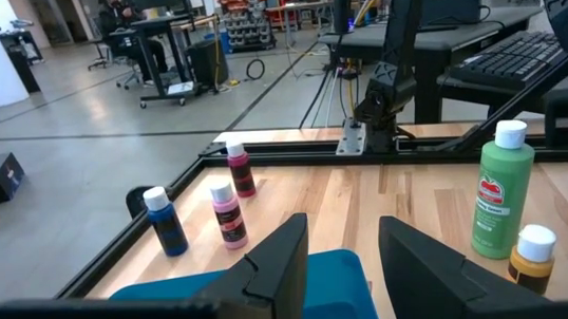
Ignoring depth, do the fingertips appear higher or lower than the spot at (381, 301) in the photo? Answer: Higher.
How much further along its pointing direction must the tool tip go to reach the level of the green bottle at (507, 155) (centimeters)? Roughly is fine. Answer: About 23 centimeters.
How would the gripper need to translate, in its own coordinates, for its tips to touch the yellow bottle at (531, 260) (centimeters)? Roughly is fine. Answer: 18 centimeters to the right, then 12 centimeters down, then 16 centimeters forward.
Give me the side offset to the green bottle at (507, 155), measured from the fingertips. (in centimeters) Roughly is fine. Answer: 19 centimeters to the right.
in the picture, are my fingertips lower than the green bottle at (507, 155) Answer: Yes.
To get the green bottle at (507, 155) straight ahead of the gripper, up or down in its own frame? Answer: Down.
